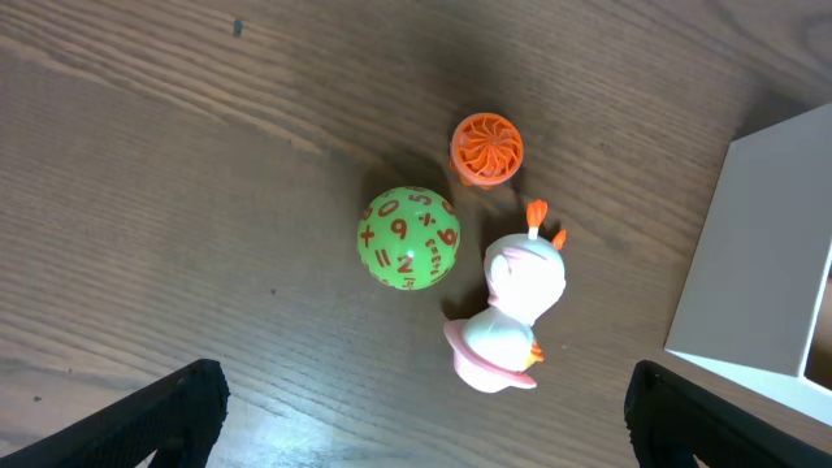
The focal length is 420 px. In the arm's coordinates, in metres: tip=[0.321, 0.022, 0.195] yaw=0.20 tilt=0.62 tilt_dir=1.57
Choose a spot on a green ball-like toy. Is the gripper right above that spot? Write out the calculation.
Green ball-like toy: at (408, 226)
Where the gripper would land: (374, 325)
Offset right in the image ≈ 0.015 m
Offset up in the image ≈ 0.060 m
Image right, in the arm's axes = (cos(yaw), sin(yaw)) = (cos(0.20), sin(0.20)) = (0.980, 0.199)
Image up, in the arm's axes = (-sin(yaw), cos(yaw)) = (-0.199, 0.980)
Move = offset right * image right + offset up * image up = 0.015 * (0.980, 0.199) + 0.060 * (-0.199, 0.980) = (0.003, 0.062) m
Target = tip + move = (0.321, 0.022) + (0.003, 0.062) = (0.324, 0.084) m
Distance to move = sqrt(0.003^2 + 0.062^2) = 0.062 m
Lined up (within 0.02 m)? 0.062 >= 0.02, so no
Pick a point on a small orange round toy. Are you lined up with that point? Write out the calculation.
Small orange round toy: at (486, 143)
Where the gripper would land: (374, 325)
Offset right in the image ≈ 0.074 m
Offset up in the image ≈ 0.127 m
Image right, in the arm's axes = (cos(yaw), sin(yaw)) = (cos(0.20), sin(0.20)) = (0.980, 0.199)
Image up, in the arm's axes = (-sin(yaw), cos(yaw)) = (-0.199, 0.980)
Move = offset right * image right + offset up * image up = 0.074 * (0.980, 0.199) + 0.127 * (-0.199, 0.980) = (0.047, 0.139) m
Target = tip + move = (0.321, 0.022) + (0.047, 0.139) = (0.368, 0.161) m
Distance to move = sqrt(0.047^2 + 0.139^2) = 0.147 m
Lined up (within 0.02 m)? 0.147 >= 0.02, so no
